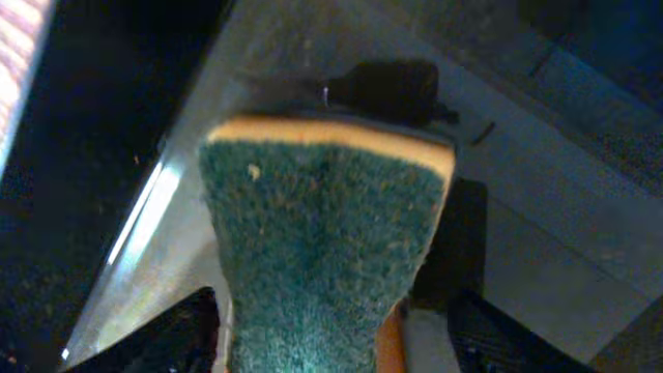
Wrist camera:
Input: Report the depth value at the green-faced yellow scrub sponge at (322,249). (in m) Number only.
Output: 0.072
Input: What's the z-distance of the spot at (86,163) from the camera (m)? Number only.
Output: 0.081
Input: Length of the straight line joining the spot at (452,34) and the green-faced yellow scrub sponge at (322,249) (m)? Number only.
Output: 0.063
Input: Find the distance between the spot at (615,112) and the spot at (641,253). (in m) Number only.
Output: 0.040
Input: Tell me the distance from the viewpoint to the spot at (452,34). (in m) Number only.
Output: 0.085
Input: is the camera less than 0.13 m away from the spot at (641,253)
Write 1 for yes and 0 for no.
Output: 1
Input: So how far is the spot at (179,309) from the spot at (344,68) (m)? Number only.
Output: 0.074
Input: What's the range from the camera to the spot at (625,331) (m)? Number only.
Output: 0.098
